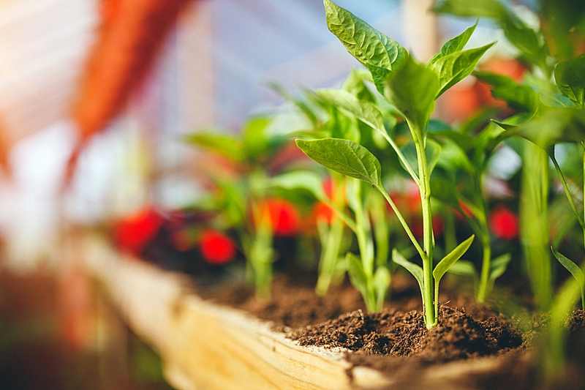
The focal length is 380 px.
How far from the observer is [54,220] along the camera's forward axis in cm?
514

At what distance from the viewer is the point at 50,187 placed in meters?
5.51

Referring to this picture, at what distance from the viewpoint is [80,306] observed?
10.0 feet

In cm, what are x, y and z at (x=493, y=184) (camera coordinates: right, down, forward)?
(75, -4, 141)

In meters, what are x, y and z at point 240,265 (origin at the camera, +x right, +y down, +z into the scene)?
(-0.14, 0.20, 1.05)

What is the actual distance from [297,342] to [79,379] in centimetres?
295

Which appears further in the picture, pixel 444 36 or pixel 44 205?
pixel 44 205

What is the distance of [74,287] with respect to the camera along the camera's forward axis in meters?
3.21

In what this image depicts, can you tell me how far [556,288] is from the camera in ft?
1.47

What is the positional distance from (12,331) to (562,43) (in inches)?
168

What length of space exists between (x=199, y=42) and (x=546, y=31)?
2898 millimetres

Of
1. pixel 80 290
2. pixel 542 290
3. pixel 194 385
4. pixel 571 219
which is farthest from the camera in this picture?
pixel 80 290

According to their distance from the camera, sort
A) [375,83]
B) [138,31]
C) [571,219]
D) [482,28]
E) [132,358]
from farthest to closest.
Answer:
[132,358] > [482,28] > [138,31] > [571,219] > [375,83]

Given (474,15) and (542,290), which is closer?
(542,290)

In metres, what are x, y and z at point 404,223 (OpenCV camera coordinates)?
(0.08, 0.02, 0.29)

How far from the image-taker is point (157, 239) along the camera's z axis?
131 cm

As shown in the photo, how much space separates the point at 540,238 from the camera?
8.8 inches

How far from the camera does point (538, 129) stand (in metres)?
0.22

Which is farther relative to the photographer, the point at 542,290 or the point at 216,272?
the point at 216,272

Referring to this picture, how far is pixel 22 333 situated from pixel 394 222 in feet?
13.1

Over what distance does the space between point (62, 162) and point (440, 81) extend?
11.9 feet

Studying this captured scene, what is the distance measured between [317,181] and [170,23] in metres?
0.53

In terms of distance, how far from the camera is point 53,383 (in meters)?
2.88
